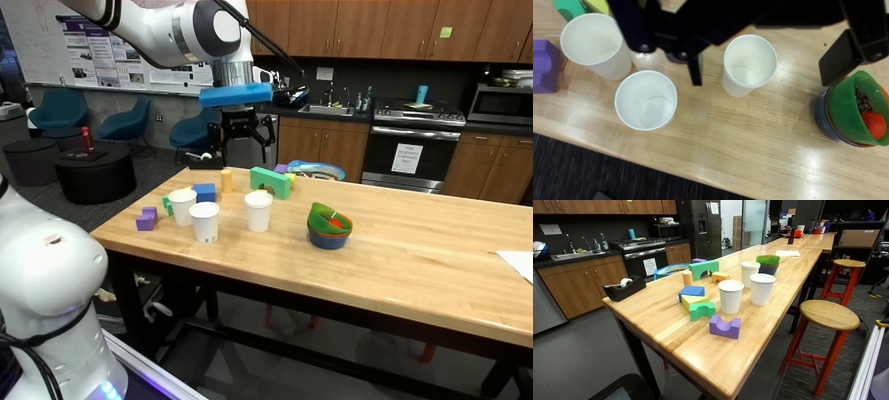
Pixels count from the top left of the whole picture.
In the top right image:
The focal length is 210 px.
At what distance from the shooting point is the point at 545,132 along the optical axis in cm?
36.7

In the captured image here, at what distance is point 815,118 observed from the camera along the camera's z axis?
0.393 metres

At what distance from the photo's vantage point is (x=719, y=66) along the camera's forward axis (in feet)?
1.345

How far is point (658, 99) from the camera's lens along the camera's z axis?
37.6cm

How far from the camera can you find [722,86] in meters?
0.399
